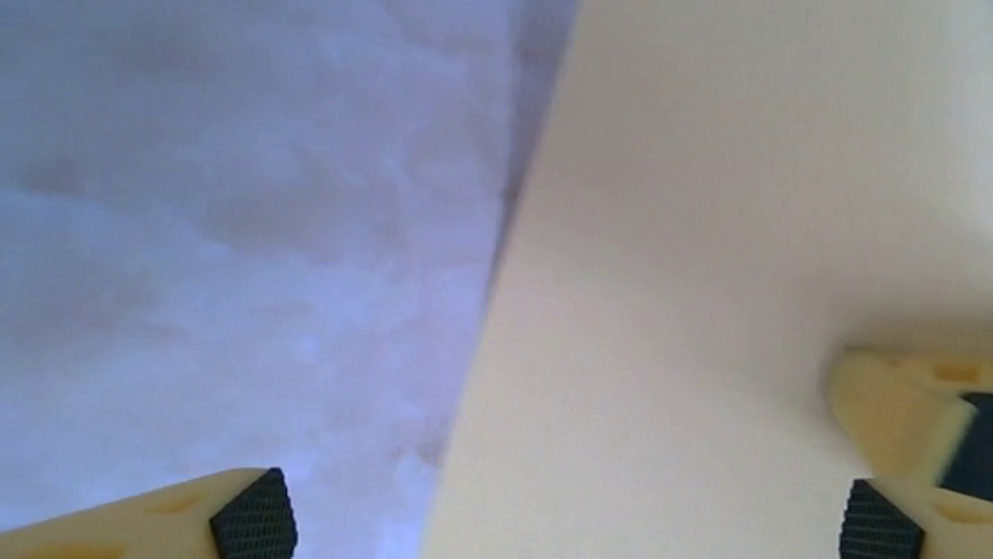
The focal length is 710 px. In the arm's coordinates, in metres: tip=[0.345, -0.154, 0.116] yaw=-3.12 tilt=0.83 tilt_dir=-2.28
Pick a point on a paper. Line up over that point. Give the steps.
Paper: at (773, 182)
Where the gripper would land: (327, 427)
Gap right in the image: about 0.097 m
Gap up in the image: about 0.065 m
Image right, in the arm's axes = (cos(yaw), sin(yaw)) = (cos(-3.12), sin(-3.12)) = (-1.000, -0.022)
Image up, in the arm's axes = (-sin(yaw), cos(yaw)) = (0.022, -1.000)
Move = gap right * image right + gap up * image up = 0.097 * (-1.000, -0.022) + 0.065 * (0.022, -1.000) = (-0.096, -0.067) m
Goal = tip + move = (0.345, -0.154) + (-0.096, -0.067) = (0.249, -0.221) m
Distance to move = sqrt((-0.096)^2 + (-0.067)^2) = 0.117 m
Lined up before moving (within 0.02 m)? 0.117 >= 0.02, so no
